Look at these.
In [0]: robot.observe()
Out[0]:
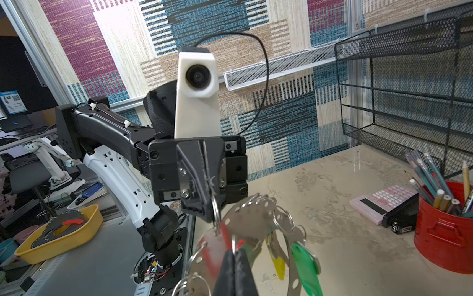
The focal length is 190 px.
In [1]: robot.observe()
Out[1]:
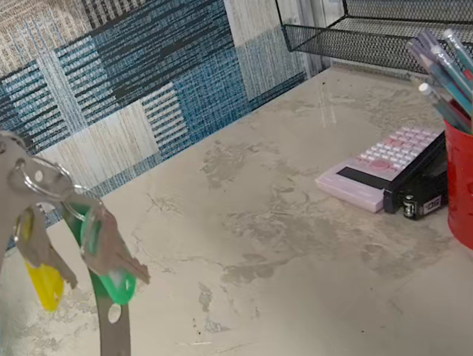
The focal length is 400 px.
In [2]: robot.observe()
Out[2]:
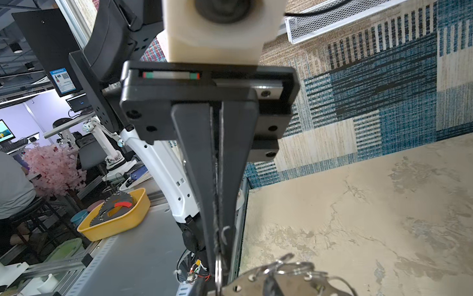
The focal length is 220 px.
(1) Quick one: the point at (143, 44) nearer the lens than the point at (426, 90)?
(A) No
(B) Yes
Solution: (B) Yes
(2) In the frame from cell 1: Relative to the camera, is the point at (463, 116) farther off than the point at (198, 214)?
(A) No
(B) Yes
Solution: (A) No
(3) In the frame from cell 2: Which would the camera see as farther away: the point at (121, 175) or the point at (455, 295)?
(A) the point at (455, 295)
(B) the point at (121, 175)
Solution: (B) the point at (121, 175)
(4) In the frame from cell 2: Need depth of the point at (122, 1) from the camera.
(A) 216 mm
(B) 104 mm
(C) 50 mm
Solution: (A) 216 mm
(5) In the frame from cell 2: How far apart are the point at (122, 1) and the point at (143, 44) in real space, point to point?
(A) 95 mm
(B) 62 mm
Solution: (B) 62 mm
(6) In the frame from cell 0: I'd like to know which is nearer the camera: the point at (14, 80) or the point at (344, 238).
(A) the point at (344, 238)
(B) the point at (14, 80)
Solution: (A) the point at (344, 238)
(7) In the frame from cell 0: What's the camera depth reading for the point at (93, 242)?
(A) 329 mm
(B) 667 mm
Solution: (B) 667 mm
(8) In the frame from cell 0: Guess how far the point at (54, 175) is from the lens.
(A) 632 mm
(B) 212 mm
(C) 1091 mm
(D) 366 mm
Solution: (C) 1091 mm
